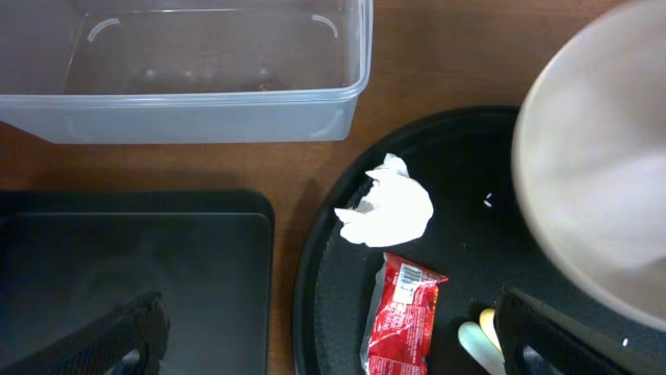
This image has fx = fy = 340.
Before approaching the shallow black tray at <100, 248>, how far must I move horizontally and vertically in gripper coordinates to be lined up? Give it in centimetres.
20.5 cm to the left, 10.4 cm down
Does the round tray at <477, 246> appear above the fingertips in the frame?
yes
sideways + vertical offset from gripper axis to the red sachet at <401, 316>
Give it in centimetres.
5.2 cm to the right, 13.1 cm down
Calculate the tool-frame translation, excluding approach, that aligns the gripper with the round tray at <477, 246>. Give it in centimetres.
12.4 cm to the right, 10.1 cm down
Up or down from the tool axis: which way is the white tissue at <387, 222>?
down
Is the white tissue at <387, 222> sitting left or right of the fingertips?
right
